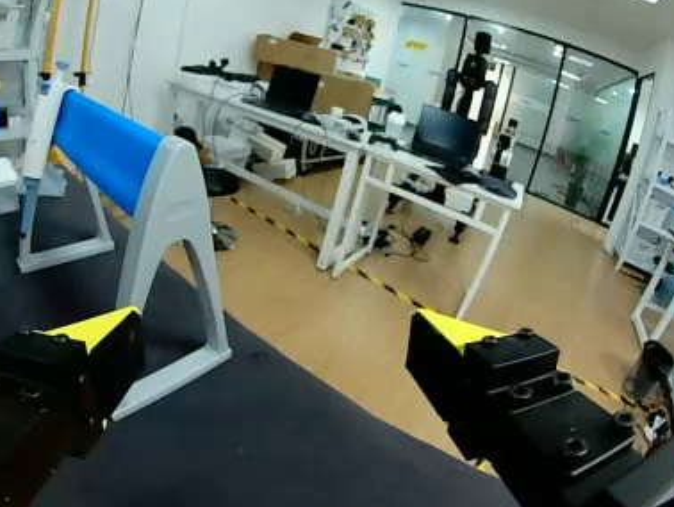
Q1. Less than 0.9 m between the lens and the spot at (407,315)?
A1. No

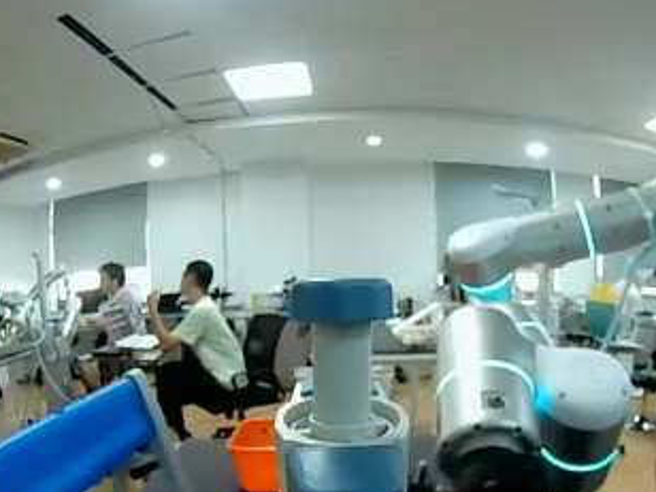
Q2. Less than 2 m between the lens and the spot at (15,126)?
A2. No

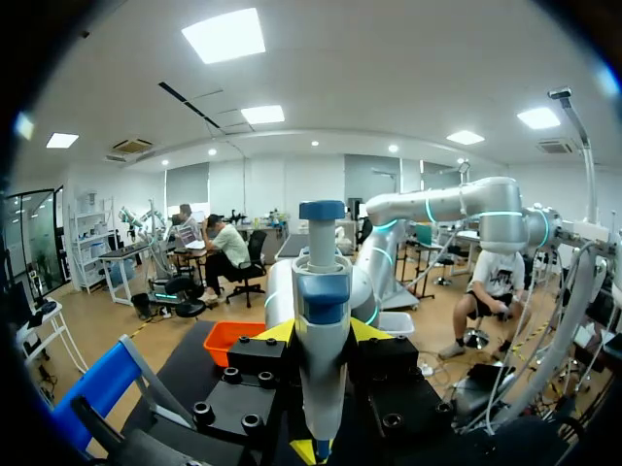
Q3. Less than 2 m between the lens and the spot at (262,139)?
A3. No

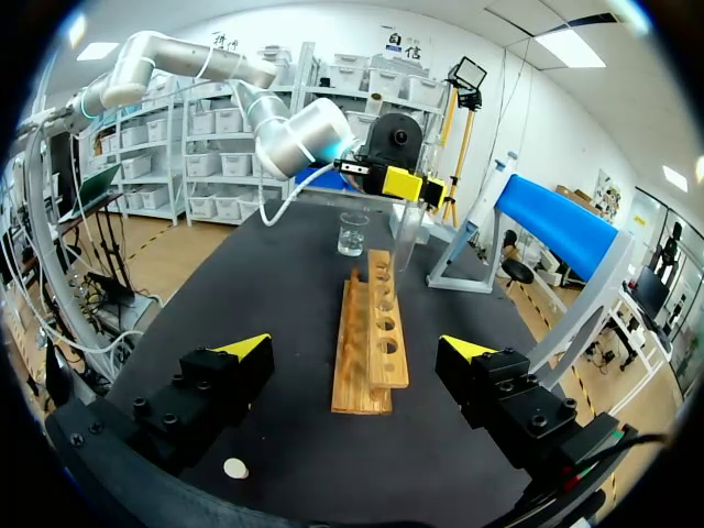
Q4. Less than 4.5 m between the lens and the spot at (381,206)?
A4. Yes

